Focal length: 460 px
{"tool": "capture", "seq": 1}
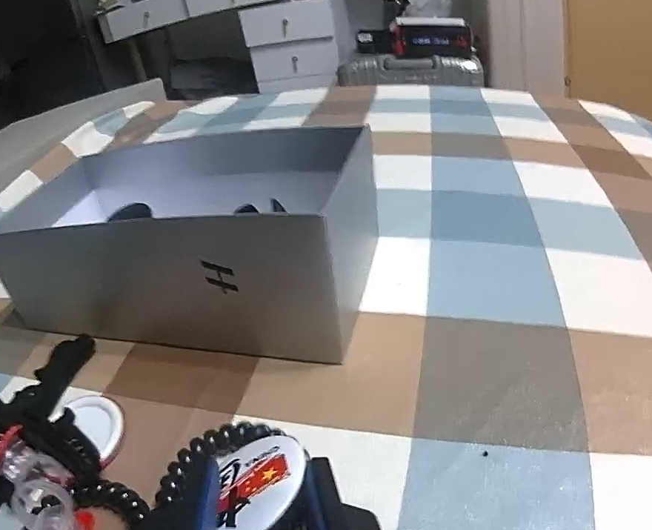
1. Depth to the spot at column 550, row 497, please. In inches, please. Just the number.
4.6
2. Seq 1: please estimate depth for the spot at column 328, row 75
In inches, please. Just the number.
64.7
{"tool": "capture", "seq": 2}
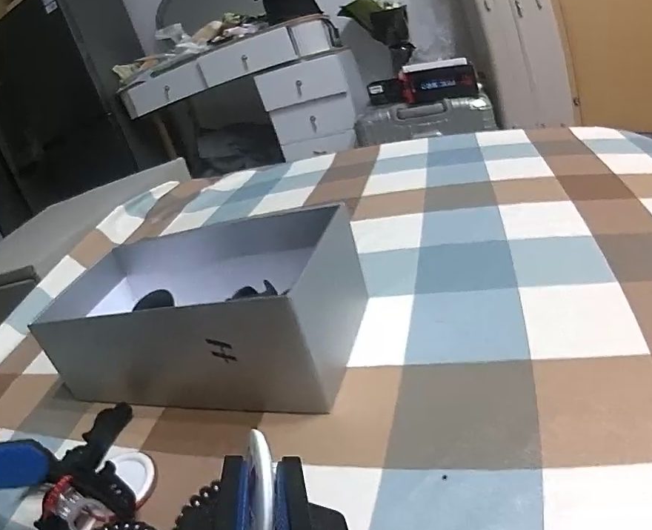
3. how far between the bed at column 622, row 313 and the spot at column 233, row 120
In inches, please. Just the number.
88.1
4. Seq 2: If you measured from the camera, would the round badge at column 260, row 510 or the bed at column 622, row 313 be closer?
round badge
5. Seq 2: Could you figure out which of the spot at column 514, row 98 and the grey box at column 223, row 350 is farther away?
spot at column 514, row 98
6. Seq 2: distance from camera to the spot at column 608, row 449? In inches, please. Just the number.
5.6
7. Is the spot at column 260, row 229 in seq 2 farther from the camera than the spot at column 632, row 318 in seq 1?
Yep.
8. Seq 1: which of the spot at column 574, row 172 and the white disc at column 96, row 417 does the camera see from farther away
spot at column 574, row 172
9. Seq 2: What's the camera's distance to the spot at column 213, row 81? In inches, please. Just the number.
67.3
